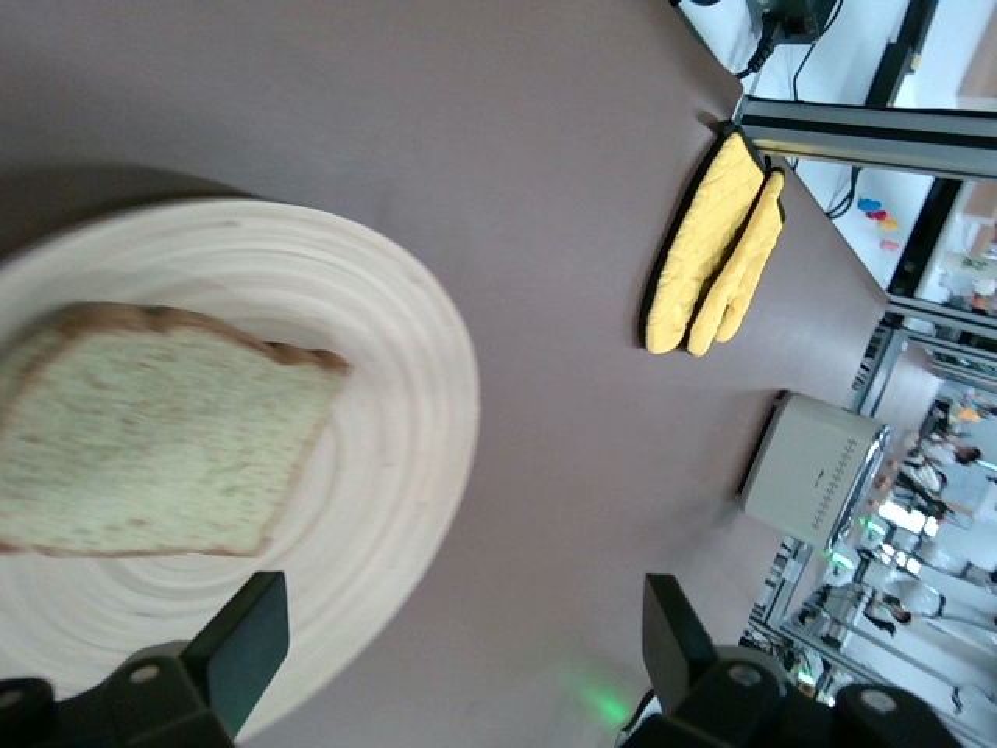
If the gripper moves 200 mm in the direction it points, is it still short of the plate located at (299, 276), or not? No.
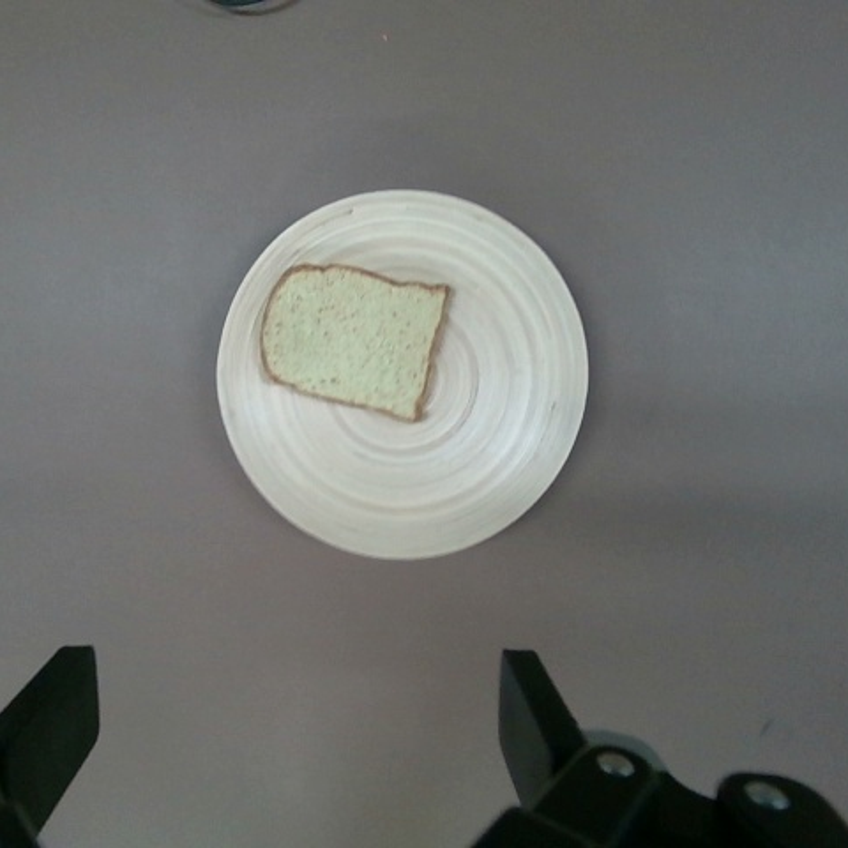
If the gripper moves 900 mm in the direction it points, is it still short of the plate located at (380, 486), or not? No.
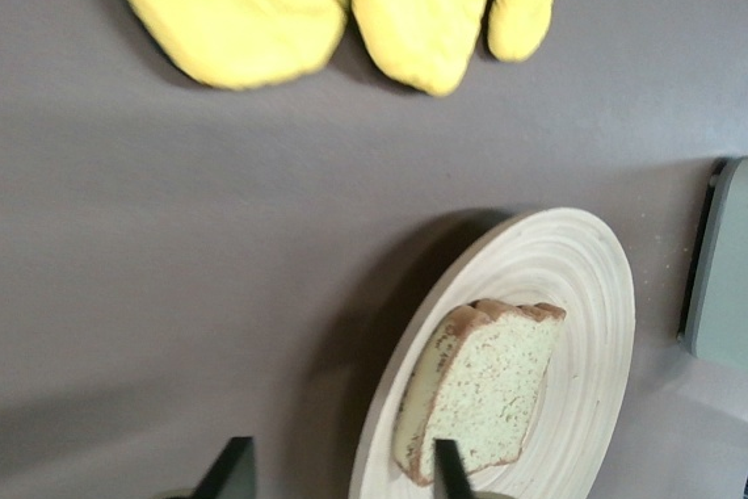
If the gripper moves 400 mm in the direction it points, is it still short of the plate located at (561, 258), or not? No.
